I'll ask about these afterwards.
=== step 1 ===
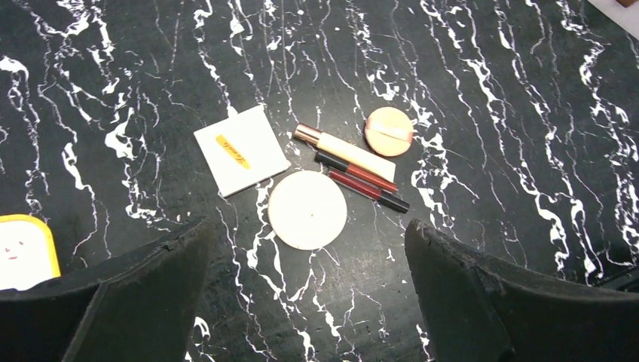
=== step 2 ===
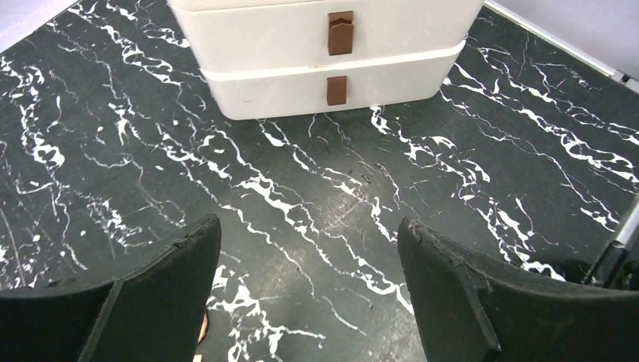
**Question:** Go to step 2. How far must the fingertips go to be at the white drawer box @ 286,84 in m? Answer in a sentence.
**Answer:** The white drawer box @ 286,84 sits 0.215 meters from the gripper's fingertips.

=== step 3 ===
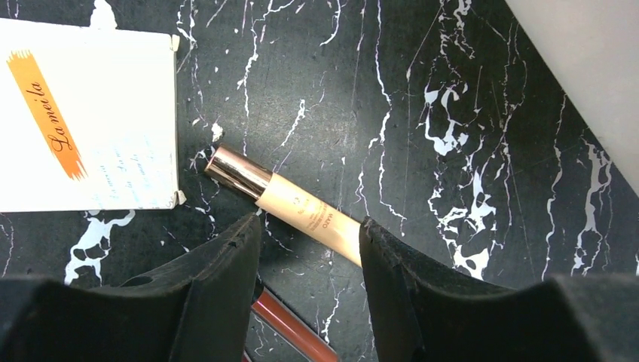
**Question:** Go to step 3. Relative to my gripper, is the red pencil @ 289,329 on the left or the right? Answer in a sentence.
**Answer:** Aligning the TCP with the red pencil @ 289,329 requires a shift to the left.

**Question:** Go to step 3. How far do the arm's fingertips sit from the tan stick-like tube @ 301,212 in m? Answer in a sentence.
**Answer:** Measured from the fingertips, the tan stick-like tube @ 301,212 is 0.020 meters away.

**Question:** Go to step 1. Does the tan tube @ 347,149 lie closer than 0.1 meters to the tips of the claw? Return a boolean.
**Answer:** false

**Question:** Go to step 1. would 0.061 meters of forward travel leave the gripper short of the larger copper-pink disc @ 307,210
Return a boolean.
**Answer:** true

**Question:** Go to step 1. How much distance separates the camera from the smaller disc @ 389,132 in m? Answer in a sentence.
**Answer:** The range from the camera to the smaller disc @ 389,132 is 0.386 meters.

